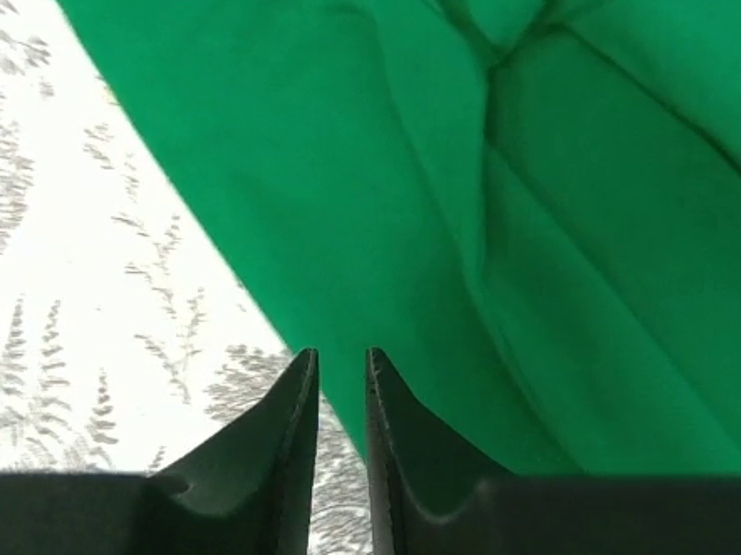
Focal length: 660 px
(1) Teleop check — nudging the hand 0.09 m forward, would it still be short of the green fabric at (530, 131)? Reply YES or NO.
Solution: NO.
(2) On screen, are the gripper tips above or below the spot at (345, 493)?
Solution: Above.
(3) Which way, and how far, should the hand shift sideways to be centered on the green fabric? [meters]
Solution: Right: 0.049 m.
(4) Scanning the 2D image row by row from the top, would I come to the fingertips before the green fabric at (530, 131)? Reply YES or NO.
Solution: NO.
